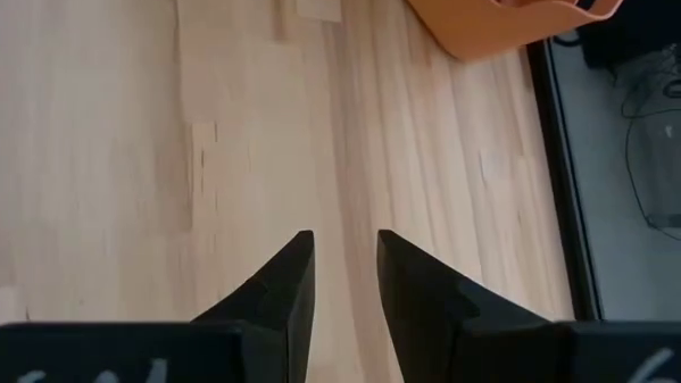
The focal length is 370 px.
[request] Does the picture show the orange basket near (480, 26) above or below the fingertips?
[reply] Above.
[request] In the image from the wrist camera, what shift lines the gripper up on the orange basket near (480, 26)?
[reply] Right by 13 cm, then up by 7 cm.
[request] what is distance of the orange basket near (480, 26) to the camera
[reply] Roughly 31 cm.
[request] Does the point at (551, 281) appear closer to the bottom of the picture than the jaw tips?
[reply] Yes.
